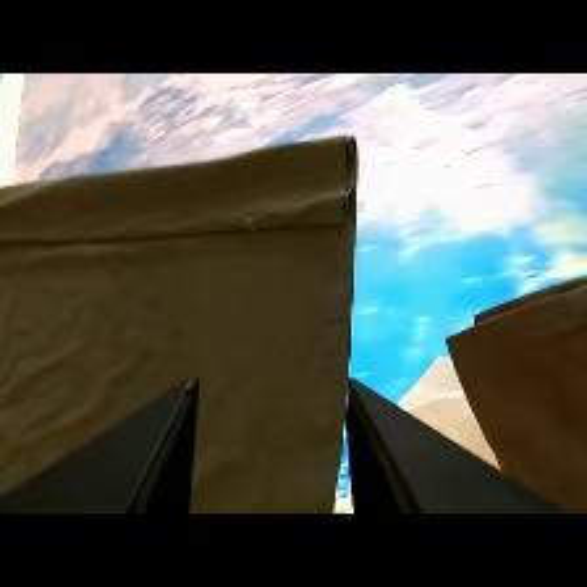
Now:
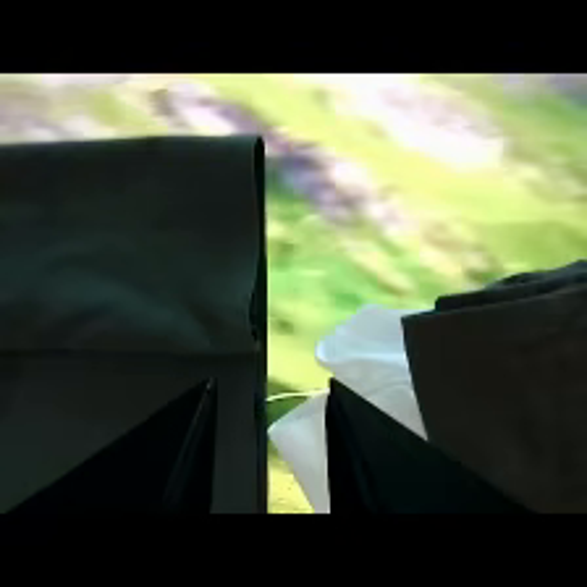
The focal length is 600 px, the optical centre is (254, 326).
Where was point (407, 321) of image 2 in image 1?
[448, 343]
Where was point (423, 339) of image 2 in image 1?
[465, 356]
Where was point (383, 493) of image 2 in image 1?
on the gripper
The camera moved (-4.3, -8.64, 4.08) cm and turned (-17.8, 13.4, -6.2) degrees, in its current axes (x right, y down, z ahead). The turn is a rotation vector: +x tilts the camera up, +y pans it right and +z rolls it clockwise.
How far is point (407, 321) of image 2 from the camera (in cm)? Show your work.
Match in image 1: (448, 343)
Lens distortion: small
Corrected for the turn = (448, 343) rotated by (17.8, -13.4, 6.2) degrees = (312, 169)
Parallax in y = 169 − 321 = -152 px
Pixels from centre = 169 − 326 = -157 px
Depth = (focal length × move down − pixels from centre × move ahead) ÷ parallax = (600 × (-8.64) − (-157) × 4.08) ÷ (-152) = (-5184 − (-640.56)) ÷ (-152) = -4543.44 ÷ (-152) = 29.9 cm
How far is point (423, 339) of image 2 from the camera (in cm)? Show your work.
Match in image 1: (465, 356)
Lens distortion: small
Corrected for the turn = (465, 356) rotated by (17.8, -13.4, 6.2) degrees = (325, 184)
Parallax in y = 184 − 339 = -155 px
Pixels from centre = 184 − 326 = -142 px
Depth = (focal length × move down − pixels from centre × move ahead) ÷ parallax = (600 × (-8.64) − (-142) × 4.08) ÷ (-155) = (-5184 − (-579.36)) ÷ (-155) = -4604.64 ÷ (-155) = 29.7 cm
